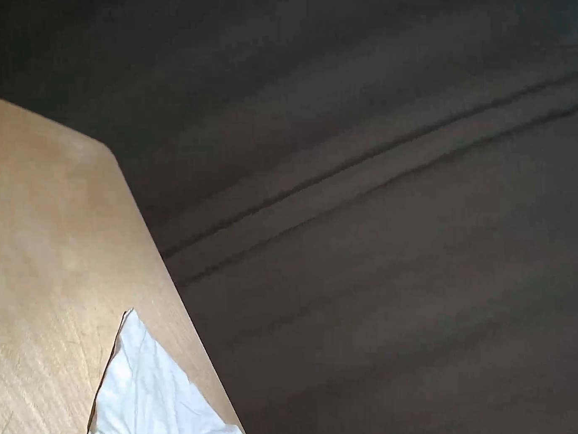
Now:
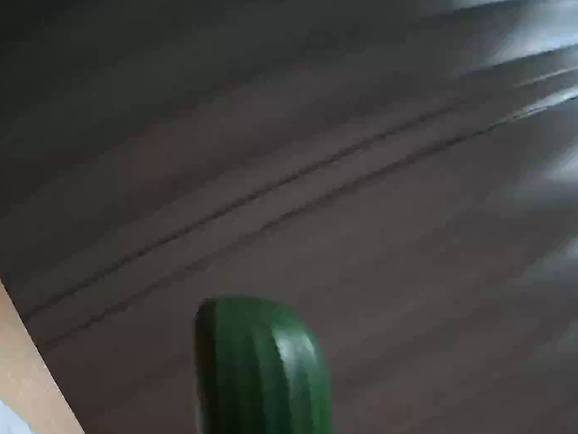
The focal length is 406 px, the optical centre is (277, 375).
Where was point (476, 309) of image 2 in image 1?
out of view
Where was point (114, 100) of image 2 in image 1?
[234, 57]
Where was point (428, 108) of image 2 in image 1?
[552, 75]
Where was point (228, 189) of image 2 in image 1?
[343, 149]
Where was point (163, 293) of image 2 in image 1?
[273, 250]
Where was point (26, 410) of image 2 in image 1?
[183, 362]
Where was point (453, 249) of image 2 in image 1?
[569, 221]
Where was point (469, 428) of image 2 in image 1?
[563, 406]
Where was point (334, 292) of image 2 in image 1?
[441, 256]
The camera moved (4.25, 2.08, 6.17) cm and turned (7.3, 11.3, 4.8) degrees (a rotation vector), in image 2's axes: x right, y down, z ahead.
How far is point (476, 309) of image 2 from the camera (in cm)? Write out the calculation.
In image 1: out of view, so can't triangulate
Estimated depth ≈ 108.0 cm
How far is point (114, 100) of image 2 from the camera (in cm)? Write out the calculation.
In image 1: (234, 57)
Lens distortion: too large to triangulate
Estimated depth ≈ 89.4 cm
